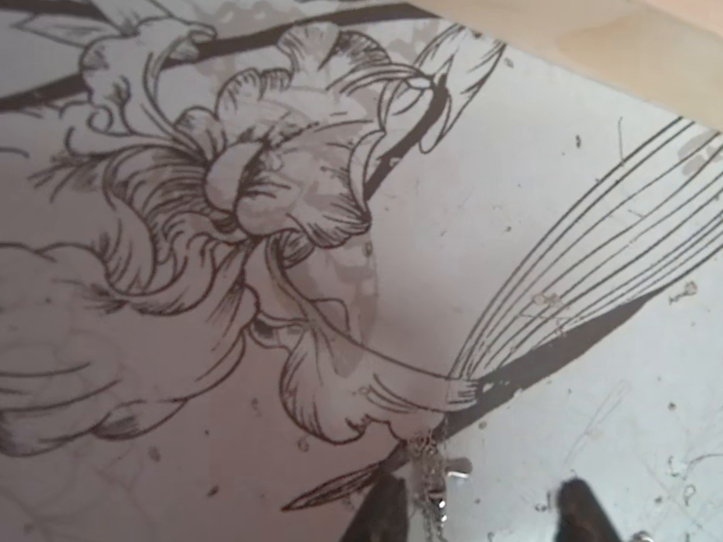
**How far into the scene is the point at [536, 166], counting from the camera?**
about 12.4 cm

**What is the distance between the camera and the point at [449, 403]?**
about 12.2 cm

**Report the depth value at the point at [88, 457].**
about 11.8 cm

